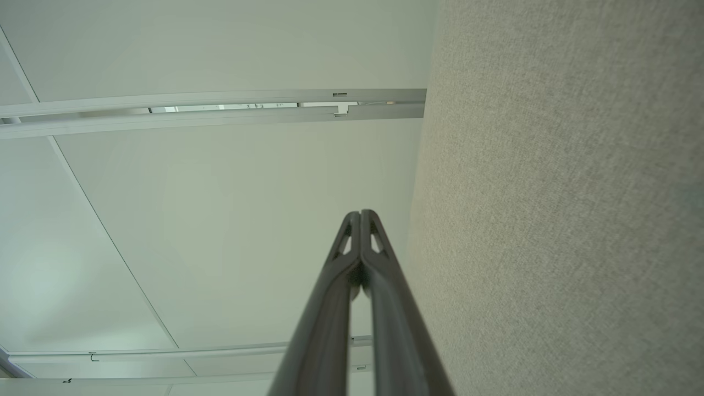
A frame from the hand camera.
(1) Which is farther away in this picture, the spot at pixel (462, 144) or the spot at pixel (393, 127)?
(a) the spot at pixel (462, 144) (b) the spot at pixel (393, 127)
Solution: b
(2) Does the spot at pixel (578, 41) fall at a range of less than 6 cm from the camera?
(a) Yes (b) No
Solution: b
(3) quick q: the spot at pixel (76, 139) under 34 cm from the cam?
(a) No (b) Yes
Solution: a
(4) Please report the distance between the lens and the spot at pixel (256, 151).
(a) 159 cm (b) 33 cm (c) 73 cm
Solution: c
(5) What's the depth to the spot at pixel (593, 26)?
(a) 12 cm (b) 21 cm
Solution: a
(6) From where this photo was taken, how far away is the spot at pixel (155, 61)?
(a) 60 cm (b) 126 cm (c) 29 cm (d) 261 cm
Solution: a
